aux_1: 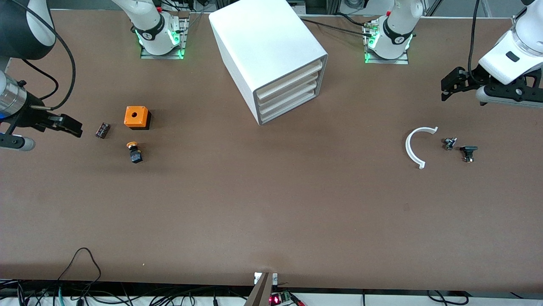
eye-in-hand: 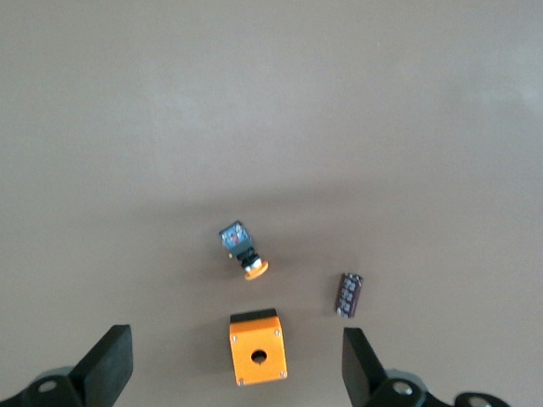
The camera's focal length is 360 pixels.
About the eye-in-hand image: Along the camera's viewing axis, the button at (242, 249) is 514 mm out.
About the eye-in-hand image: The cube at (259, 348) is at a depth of 495 mm.
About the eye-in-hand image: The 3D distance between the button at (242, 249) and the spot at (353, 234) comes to 171 mm.
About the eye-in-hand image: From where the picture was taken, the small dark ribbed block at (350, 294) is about 535 mm away.
